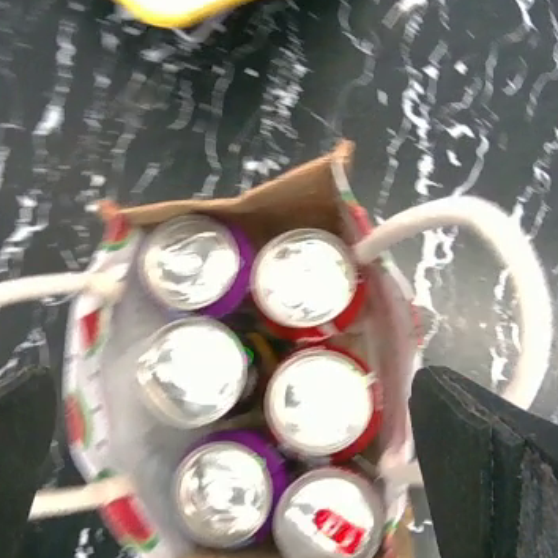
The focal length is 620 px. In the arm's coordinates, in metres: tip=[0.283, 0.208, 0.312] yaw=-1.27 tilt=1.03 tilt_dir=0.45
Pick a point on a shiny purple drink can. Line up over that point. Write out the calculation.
Shiny purple drink can: pixel (327, 517)
Where the gripper would land: (321, 382)
Gap right in the picture: about 0.004 m
Gap up in the picture: about -0.065 m
Picture right, in the arm's axes = (cos(yaw), sin(yaw)) = (cos(-1.27), sin(-1.27)) = (0.296, -0.955)
Picture up, in the arm's axes = (-sin(yaw), cos(yaw)) = (0.955, 0.296)
Move = gap right * picture right + gap up * picture up = 0.004 * (0.296, -0.955) + (-0.065) * (0.955, 0.296) = (-0.061, -0.023) m
New position = tip + move = (0.283, 0.208) + (-0.061, -0.023) = (0.222, 0.185) m
Distance to move = sqrt((-0.061)^2 + (-0.023)^2) = 0.065 m
Lined up before moving (within 0.02 m)? 0.065 >= 0.02, so no
